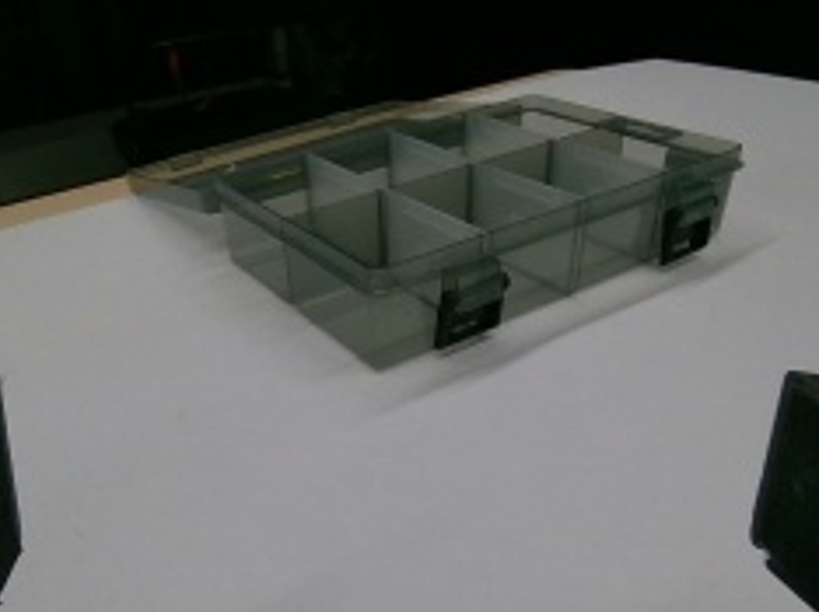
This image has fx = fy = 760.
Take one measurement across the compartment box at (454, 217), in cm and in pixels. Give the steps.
Real size ≈ 22.4 cm
Endpoints: (245, 271), (736, 146)
Size in the image = √((736 - 245)² + (271 - 146)²) = 507 px
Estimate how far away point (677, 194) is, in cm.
31.0
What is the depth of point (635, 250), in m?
0.32
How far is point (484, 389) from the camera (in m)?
0.26
